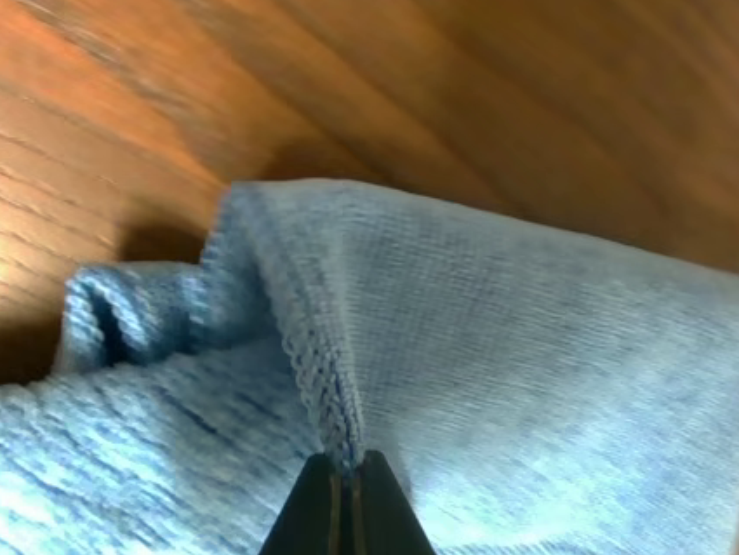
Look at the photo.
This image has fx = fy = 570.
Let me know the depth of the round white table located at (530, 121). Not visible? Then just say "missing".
missing
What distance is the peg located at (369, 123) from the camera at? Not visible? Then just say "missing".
missing
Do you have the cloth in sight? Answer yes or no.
yes
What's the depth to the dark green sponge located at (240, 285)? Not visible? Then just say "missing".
missing
